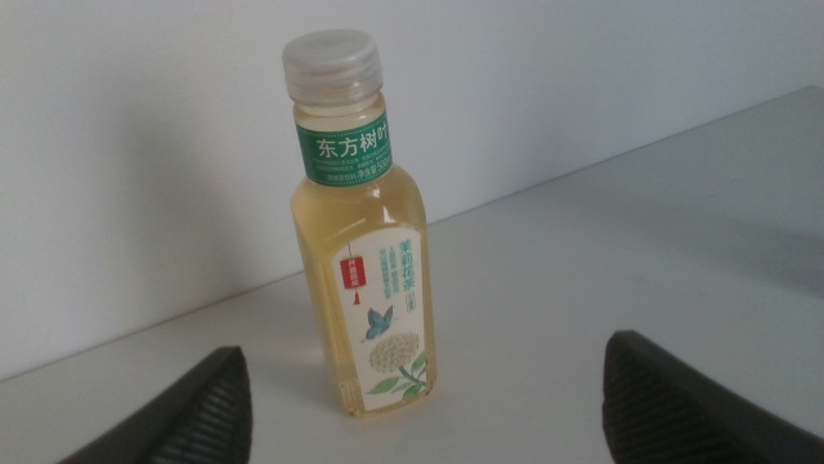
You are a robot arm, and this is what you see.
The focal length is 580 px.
fingertip-to-tea bottle lateral offset ... Left: 3 cm
axial distance tip to the tea bottle ... 14 cm
